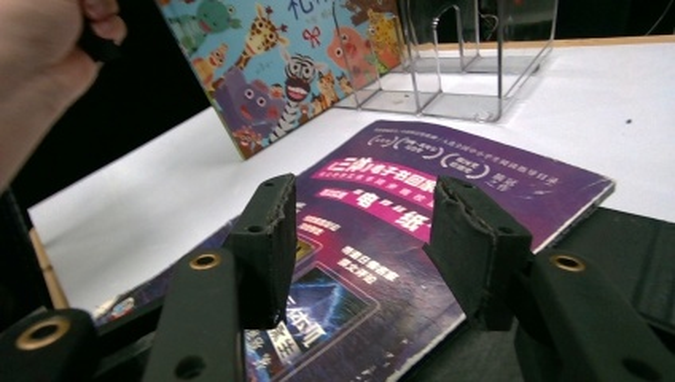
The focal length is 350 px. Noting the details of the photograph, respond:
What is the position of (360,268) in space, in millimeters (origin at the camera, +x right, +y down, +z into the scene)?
(11, 36, 160)

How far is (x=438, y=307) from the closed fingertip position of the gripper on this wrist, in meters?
0.054

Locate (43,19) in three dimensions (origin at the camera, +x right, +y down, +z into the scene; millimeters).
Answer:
(-199, -116, 234)

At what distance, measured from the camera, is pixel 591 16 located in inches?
55.37

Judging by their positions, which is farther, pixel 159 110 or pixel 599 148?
pixel 159 110

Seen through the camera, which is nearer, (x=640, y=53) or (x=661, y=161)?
(x=661, y=161)

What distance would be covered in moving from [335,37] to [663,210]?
0.341m

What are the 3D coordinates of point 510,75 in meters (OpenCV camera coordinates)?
(0.183, -0.121, 0.362)

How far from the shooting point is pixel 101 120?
0.957 m

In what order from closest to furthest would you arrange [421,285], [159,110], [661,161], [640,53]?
[421,285] → [661,161] → [640,53] → [159,110]

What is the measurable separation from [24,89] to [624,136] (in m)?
0.423

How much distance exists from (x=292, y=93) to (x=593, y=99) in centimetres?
29.0

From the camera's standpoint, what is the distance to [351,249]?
0.559ft

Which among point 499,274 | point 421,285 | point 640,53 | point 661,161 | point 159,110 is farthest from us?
point 159,110

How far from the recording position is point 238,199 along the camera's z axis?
1.065 ft

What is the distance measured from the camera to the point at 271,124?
0.391 meters

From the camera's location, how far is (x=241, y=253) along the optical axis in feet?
0.247

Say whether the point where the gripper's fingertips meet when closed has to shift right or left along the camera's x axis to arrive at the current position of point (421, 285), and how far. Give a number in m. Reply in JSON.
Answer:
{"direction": "right", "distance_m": 0.026}

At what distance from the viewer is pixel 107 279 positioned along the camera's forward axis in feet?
0.935

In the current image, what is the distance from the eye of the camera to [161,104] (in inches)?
40.45

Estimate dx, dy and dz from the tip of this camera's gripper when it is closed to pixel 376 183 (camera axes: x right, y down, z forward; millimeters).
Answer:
(15, -11, 95)

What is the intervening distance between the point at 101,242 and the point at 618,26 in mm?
1762

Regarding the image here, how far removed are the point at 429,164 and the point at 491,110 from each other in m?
0.155

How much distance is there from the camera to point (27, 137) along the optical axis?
243 millimetres

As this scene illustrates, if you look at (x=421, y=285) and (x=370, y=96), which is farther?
(x=370, y=96)

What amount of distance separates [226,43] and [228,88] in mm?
43

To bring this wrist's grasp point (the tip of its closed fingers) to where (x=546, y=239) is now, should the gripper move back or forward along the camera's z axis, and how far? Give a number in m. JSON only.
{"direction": "forward", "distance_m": 0.031}
